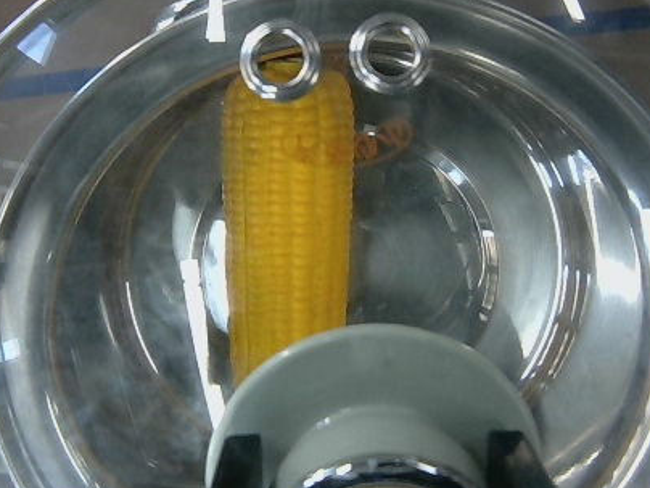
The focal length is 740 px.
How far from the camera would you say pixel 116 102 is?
8.69 inches

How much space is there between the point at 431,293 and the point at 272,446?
0.556 ft

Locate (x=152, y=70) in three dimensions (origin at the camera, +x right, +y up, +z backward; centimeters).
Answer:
(-5.2, 5.2, -21.9)

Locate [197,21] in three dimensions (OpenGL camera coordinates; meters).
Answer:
(-0.038, 0.065, -0.214)

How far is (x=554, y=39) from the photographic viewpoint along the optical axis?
0.733 feet

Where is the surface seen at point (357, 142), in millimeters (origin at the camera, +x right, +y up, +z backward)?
(13, 41, -299)

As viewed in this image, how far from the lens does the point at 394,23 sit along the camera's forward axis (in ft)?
0.707

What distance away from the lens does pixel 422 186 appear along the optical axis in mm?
304

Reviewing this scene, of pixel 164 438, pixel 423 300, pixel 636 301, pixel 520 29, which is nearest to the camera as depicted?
pixel 520 29

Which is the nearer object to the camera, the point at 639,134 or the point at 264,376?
the point at 264,376

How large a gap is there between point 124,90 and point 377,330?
114 mm

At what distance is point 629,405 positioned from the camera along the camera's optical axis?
0.843 ft

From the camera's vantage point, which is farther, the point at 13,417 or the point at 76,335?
the point at 76,335

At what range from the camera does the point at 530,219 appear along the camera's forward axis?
0.941 feet

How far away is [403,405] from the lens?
0.503 feet

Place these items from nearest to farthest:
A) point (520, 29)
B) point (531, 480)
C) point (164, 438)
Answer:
point (531, 480) → point (520, 29) → point (164, 438)

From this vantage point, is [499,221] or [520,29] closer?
[520,29]

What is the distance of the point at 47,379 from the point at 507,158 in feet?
0.584

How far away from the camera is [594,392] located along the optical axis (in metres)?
0.275

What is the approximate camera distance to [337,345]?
0.156 metres

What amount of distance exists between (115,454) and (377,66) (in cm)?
15.7

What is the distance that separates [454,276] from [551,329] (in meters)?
0.043

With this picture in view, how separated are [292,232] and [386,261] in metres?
0.067
